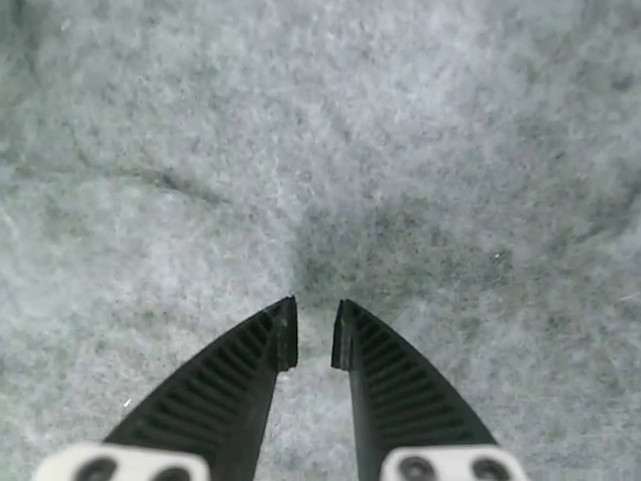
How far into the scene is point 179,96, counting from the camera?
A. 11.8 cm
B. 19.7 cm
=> A. 11.8 cm
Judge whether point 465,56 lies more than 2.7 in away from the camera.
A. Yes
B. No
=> A. Yes
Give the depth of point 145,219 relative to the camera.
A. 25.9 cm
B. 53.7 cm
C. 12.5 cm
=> C. 12.5 cm
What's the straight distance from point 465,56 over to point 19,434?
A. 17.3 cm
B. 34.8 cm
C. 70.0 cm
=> A. 17.3 cm
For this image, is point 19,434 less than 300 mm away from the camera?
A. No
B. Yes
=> B. Yes
